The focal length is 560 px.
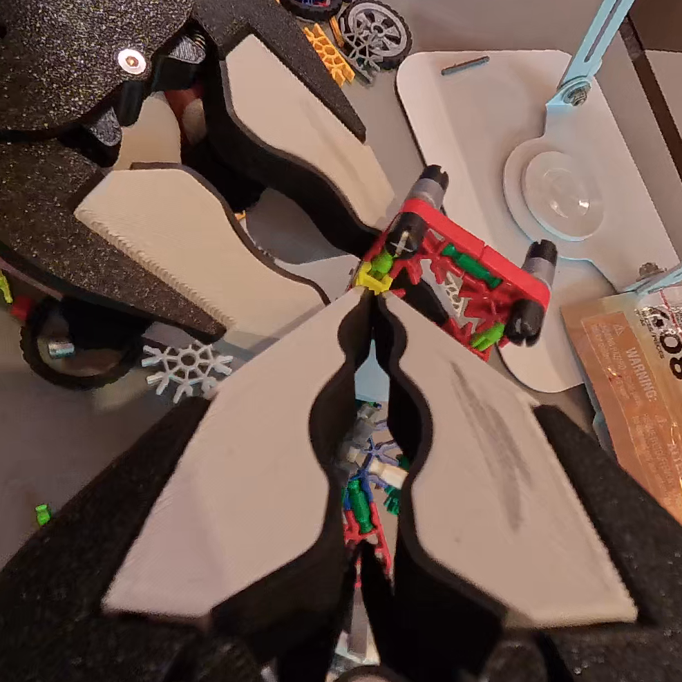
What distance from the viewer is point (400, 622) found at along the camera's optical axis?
0.778 feet

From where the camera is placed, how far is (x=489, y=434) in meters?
0.087

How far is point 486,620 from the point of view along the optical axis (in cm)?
6.5

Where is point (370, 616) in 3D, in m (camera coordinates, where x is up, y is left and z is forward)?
(-0.123, -0.014, 0.243)

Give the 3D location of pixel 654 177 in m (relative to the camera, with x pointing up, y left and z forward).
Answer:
(0.117, -0.231, 0.395)

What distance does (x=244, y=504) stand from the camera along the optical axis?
77 millimetres

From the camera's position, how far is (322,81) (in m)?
0.157

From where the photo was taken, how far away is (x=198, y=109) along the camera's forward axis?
15.8 centimetres

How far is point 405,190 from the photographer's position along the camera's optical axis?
1.059ft

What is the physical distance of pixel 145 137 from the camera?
0.273m

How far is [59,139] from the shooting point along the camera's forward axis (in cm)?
12.9
